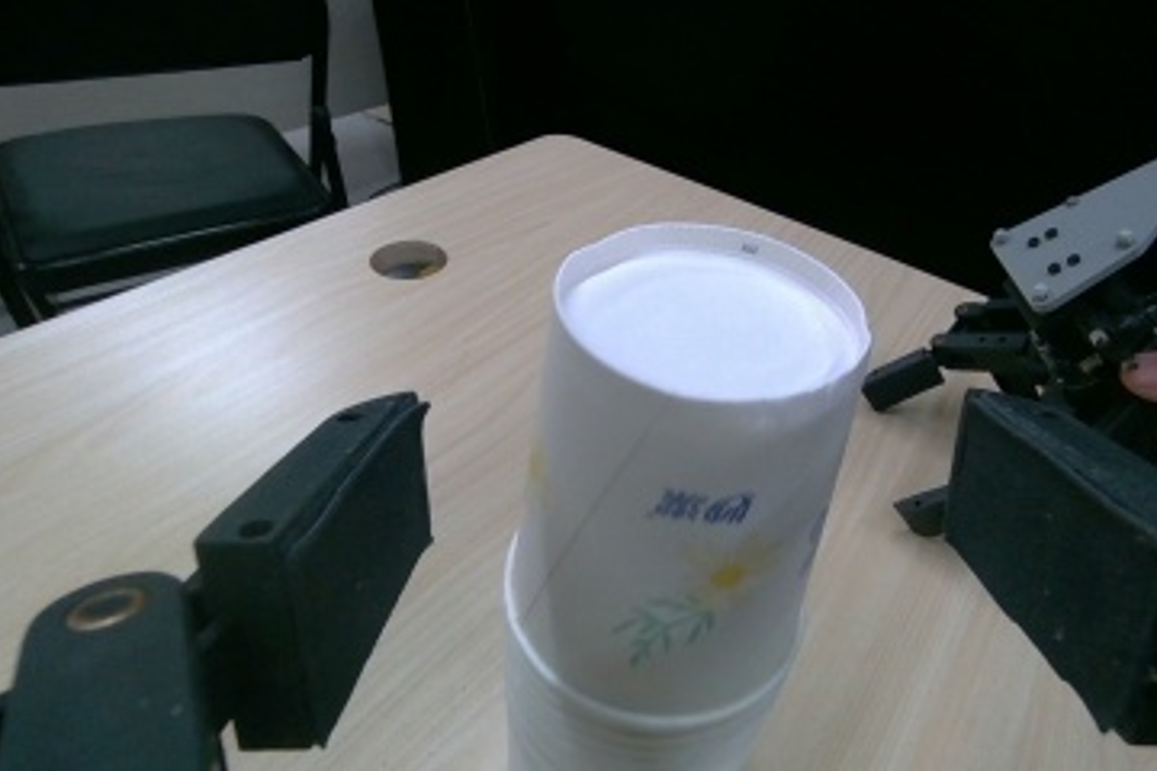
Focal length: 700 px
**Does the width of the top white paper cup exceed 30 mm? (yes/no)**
Yes

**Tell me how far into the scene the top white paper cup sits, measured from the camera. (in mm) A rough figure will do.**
Approximately 114 mm

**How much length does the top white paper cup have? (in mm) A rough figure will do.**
Approximately 96 mm

